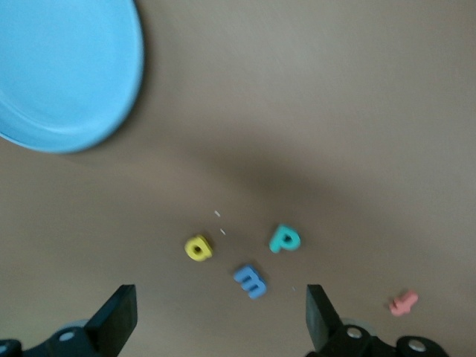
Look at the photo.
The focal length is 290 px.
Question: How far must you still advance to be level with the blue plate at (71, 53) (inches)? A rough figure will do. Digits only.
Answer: 5

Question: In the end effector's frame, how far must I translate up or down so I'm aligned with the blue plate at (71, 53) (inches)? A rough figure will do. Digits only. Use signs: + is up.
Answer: 7

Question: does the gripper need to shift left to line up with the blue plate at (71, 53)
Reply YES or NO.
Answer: YES

